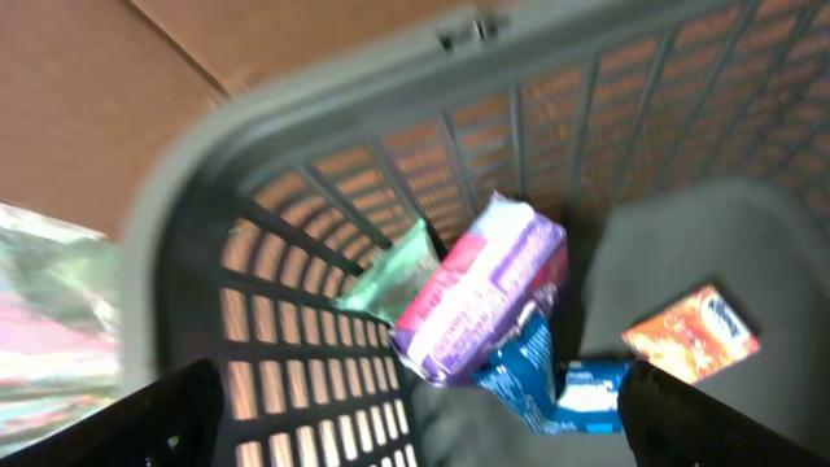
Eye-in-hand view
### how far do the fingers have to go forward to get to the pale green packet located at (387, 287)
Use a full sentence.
The approach-axis offset between the TCP and the pale green packet located at (387, 287) is 18.2 centimeters.

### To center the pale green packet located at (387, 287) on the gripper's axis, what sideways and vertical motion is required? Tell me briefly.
Shift 2.2 centimeters left and 9.4 centimeters down.

